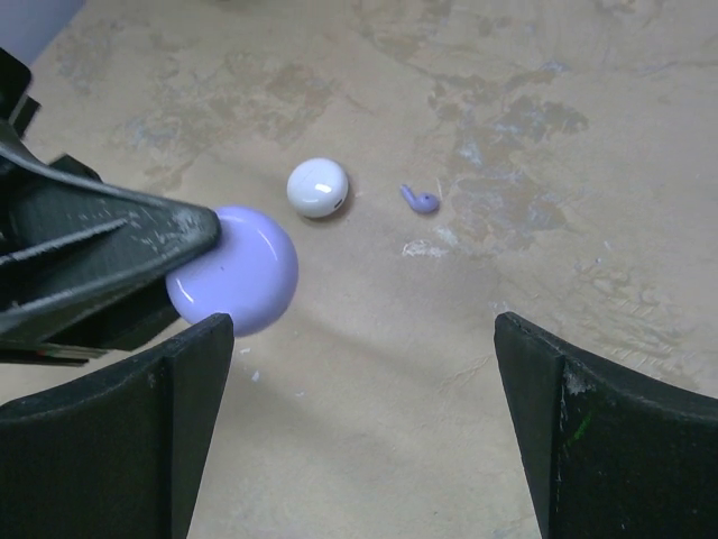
How far from the camera would you say the spot at pixel x=588, y=427 is?
=> The depth is 0.087 m.
what depth is the spot at pixel x=267, y=462 at
=> Its depth is about 0.300 m.
depth of the spot at pixel x=633, y=300
=> Close to 0.282 m.
how far apart the spot at pixel x=662, y=282 and the spot at pixel x=633, y=300
=> It comes to 0.022 m.
